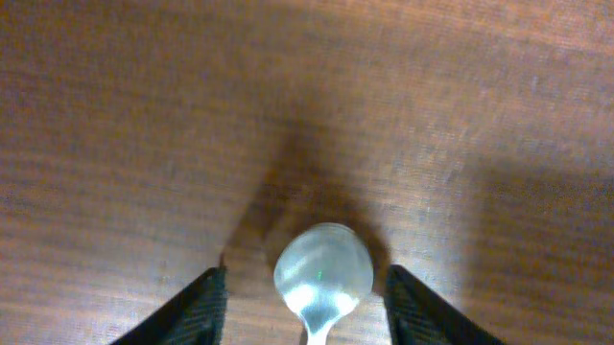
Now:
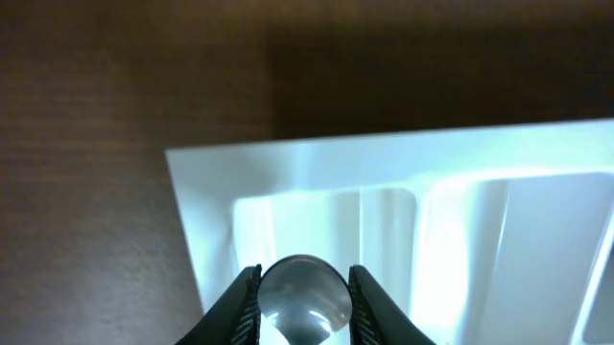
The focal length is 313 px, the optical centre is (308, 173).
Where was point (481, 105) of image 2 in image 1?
out of view
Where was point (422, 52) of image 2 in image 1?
out of view
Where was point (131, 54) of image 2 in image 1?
[498, 169]
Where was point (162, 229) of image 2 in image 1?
out of view
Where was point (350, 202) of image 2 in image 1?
out of view
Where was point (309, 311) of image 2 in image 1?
moved
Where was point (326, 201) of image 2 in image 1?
out of view
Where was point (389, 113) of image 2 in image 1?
out of view
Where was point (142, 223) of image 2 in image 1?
out of view
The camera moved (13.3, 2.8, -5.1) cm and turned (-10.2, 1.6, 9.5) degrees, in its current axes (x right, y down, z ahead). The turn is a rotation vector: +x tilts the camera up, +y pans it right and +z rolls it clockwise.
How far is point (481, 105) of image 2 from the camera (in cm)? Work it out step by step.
In image 1: out of view, so can't triangulate
Depth by eye ≈ 16.0 cm
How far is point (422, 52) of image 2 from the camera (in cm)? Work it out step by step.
In image 1: out of view, so can't triangulate
Depth by eye ≈ 15.0 cm
